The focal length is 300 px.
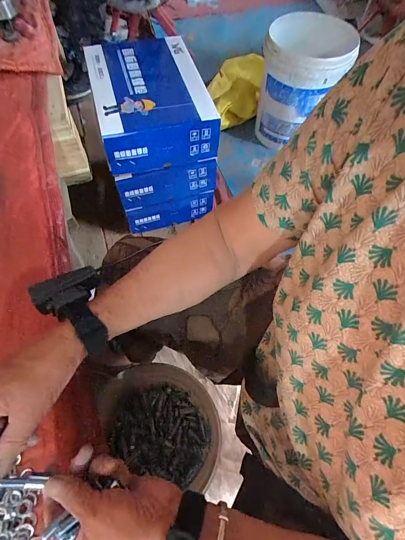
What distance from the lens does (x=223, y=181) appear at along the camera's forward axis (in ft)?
3.467

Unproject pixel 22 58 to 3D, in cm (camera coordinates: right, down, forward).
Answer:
(-40.1, -47.2, 67.5)

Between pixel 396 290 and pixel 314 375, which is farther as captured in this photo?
pixel 314 375

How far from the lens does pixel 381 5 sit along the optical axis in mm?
1381

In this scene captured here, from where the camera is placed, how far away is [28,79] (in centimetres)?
63.9

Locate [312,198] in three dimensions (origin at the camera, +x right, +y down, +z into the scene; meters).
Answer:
(0.101, -0.065, 0.276)

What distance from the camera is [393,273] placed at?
0.728ft

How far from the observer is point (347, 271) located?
0.243m

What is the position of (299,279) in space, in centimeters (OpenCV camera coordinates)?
(9.7, 1.0, 30.5)

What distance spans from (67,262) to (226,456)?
0.602m

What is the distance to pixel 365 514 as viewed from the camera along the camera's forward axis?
0.731 feet

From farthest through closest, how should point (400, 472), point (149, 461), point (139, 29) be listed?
point (139, 29) → point (149, 461) → point (400, 472)

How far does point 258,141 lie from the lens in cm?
121.5

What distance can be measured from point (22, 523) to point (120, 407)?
1.223 ft

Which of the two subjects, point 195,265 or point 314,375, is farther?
point 195,265

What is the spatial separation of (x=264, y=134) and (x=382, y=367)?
114.7 cm

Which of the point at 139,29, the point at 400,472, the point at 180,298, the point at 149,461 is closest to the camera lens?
the point at 400,472

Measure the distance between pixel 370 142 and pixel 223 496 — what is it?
0.798m

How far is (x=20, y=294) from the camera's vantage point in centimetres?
42.0

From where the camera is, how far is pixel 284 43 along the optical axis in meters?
1.028

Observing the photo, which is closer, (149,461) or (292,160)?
(292,160)

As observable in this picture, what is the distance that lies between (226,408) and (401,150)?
742 millimetres

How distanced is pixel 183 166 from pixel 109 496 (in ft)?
2.430
